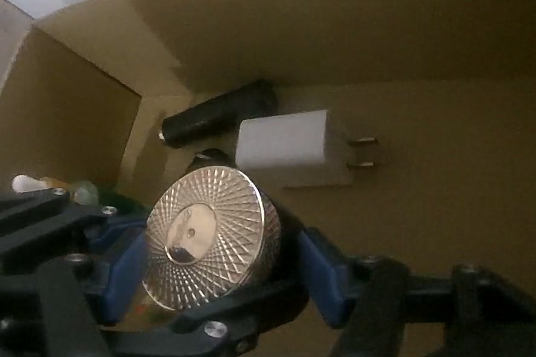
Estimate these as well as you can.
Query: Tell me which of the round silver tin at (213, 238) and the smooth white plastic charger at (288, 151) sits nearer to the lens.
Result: the round silver tin
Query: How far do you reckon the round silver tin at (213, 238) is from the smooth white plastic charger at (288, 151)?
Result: 9.6 centimeters
